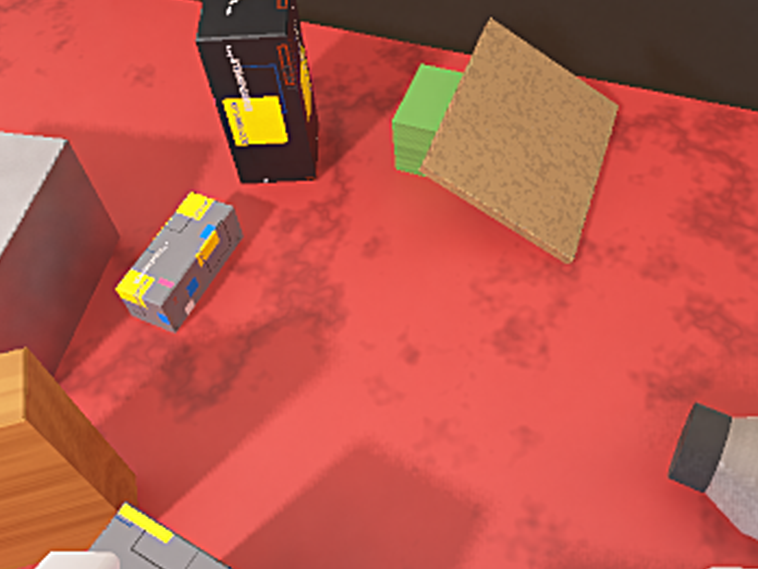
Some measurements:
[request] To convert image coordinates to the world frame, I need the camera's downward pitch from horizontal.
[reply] approximately 56°
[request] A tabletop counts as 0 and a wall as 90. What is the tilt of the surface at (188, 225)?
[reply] approximately 0°
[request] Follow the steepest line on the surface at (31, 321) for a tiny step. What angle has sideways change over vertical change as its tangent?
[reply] approximately 0°
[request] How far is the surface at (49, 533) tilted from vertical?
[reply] approximately 0°
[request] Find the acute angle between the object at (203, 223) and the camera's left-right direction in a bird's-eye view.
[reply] approximately 64°
